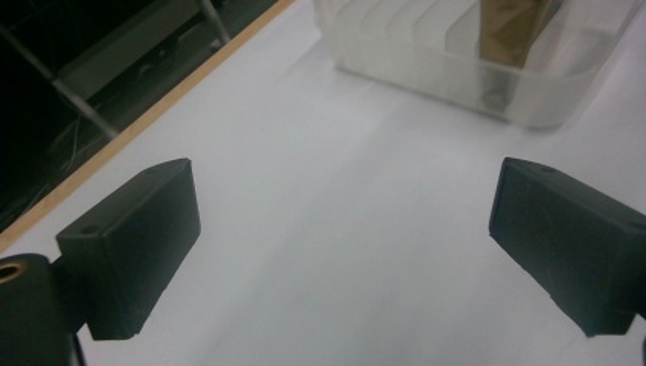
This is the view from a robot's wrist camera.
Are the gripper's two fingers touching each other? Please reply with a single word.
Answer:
No
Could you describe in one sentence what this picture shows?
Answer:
Two dark gripper fingers are spread open above a white surface, with part of a translucent plastic container holding something brown near the top right.
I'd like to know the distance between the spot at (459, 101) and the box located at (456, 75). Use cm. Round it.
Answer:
3 centimetres
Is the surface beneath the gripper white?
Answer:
Yes, the surface below the gripper is white.
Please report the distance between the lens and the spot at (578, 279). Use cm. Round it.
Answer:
7 centimetres
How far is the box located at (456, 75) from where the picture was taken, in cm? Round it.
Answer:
24 centimetres
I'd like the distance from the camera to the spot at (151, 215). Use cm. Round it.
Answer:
8 centimetres
